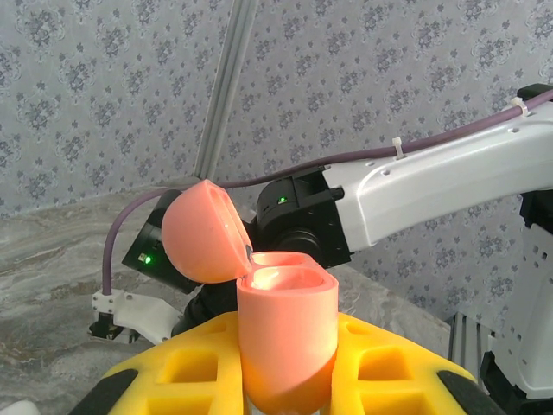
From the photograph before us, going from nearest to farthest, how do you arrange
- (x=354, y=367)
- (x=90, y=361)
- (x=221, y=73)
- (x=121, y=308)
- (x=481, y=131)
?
(x=354, y=367) → (x=481, y=131) → (x=121, y=308) → (x=90, y=361) → (x=221, y=73)

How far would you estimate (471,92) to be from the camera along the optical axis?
0.599 m

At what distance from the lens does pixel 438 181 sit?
0.236 metres

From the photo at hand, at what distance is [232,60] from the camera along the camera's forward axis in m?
0.787

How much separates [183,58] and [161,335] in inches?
25.09

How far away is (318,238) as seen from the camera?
9.32 inches

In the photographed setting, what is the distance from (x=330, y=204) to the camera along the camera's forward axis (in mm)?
229

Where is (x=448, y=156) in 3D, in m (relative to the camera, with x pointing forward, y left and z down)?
(0.229, -0.118, -0.035)

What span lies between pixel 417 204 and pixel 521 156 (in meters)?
0.072

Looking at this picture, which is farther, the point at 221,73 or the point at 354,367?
the point at 221,73

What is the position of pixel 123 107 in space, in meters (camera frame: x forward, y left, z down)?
(0.675, 0.304, -0.200)

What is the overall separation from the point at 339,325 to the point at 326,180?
0.168 m

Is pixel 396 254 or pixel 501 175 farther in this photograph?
pixel 396 254

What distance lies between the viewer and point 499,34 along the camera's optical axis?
56.3 cm

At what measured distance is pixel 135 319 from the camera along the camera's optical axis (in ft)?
0.937

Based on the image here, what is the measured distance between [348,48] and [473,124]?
0.506m

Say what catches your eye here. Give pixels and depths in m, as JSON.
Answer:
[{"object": "coral charging case", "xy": [285, 338], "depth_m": 0.060}]

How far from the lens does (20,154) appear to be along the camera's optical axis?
0.560 m
